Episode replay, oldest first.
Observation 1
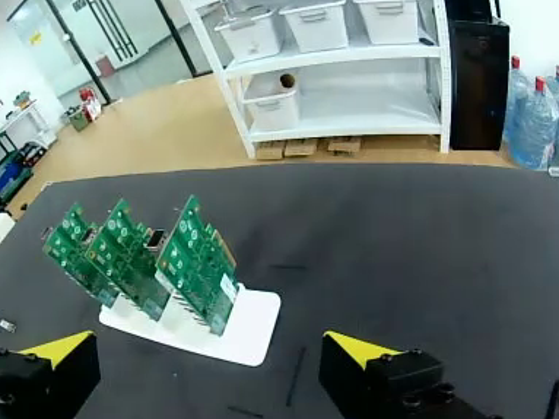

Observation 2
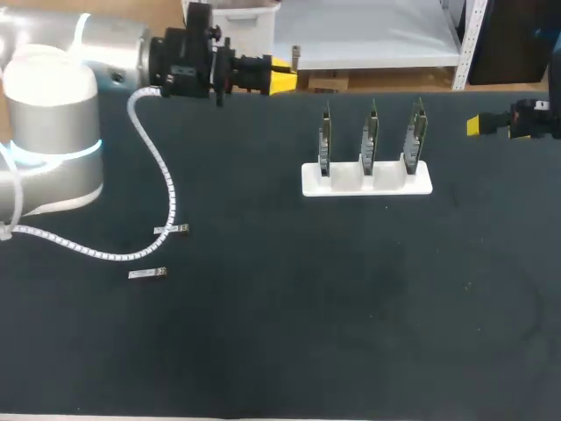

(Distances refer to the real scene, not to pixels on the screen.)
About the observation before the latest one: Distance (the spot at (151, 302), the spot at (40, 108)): 15.9 ft.
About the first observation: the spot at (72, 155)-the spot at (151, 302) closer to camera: The spot at (151, 302).
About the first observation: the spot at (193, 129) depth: 7.6 ft.
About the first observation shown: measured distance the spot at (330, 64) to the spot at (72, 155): 9.2 ft.
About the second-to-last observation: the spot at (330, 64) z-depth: 5.7 ft.
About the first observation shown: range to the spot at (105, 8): 8.8 ft.
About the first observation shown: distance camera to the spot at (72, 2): 8.4 ft.
